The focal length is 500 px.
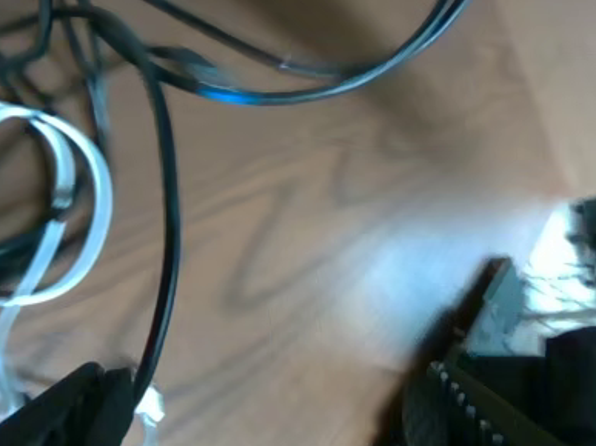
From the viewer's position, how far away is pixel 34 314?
0.229 m

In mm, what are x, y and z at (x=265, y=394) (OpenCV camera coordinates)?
(-21, 110, 321)

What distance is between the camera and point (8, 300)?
222 millimetres

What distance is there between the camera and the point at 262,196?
0.352 m

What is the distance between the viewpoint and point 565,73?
809 millimetres

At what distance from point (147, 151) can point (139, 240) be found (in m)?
0.054

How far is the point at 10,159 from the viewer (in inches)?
9.19

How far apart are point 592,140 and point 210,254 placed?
0.763 meters

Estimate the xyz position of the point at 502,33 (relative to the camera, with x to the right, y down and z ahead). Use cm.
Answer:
(32.2, -30.1, 80.1)

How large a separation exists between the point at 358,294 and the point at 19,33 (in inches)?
11.60

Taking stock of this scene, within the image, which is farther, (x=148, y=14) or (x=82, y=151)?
(x=148, y=14)

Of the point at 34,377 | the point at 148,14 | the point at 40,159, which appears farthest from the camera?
the point at 148,14

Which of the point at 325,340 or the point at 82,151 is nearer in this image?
the point at 82,151

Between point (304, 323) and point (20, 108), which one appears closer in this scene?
point (20, 108)

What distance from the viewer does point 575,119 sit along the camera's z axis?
83.3 centimetres

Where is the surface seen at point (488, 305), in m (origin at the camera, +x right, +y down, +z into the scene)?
(0.192, 0.083, 0.518)

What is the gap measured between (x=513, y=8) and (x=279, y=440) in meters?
0.771

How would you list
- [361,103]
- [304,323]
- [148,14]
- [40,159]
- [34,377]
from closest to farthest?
1. [34,377]
2. [40,159]
3. [148,14]
4. [304,323]
5. [361,103]

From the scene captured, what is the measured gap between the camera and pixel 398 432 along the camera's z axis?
0.405m

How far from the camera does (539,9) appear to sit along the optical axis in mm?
789

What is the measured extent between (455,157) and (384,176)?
0.515ft

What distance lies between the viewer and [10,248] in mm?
226

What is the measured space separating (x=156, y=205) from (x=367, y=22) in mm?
327
